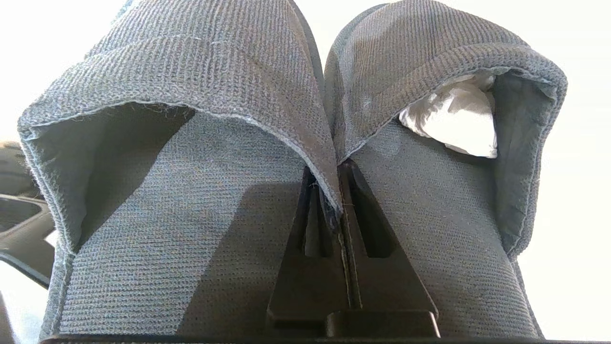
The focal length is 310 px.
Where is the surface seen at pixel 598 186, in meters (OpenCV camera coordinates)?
(0.409, 0.021, 0.421)

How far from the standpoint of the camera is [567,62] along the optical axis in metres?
0.381

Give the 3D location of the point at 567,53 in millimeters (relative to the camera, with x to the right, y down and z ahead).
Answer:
(330, -148, 380)

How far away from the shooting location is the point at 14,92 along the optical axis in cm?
41.7

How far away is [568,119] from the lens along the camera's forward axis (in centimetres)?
38.9

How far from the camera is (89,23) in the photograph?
387mm

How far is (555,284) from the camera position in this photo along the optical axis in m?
0.468

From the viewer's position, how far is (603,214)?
0.437 metres

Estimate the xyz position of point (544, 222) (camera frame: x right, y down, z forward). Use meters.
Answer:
(0.349, 0.075, 0.441)

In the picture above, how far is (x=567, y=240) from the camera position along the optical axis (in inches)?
17.81

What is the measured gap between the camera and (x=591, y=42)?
37.6 centimetres

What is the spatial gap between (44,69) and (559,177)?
71.6cm

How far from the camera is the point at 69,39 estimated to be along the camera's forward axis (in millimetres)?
394
